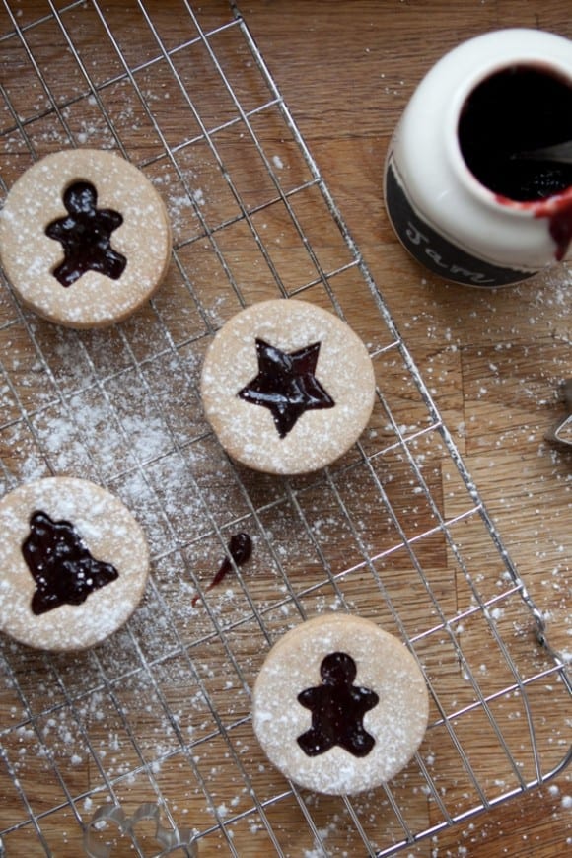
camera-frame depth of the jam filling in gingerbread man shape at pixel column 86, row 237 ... 49.2 centimetres.
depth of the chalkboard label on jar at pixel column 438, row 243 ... 47.8 centimetres.
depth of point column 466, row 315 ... 53.0 centimetres.
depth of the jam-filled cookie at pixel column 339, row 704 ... 48.9 centimetres.
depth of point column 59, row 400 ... 51.4 centimetres.
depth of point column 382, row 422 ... 52.2 centimetres.
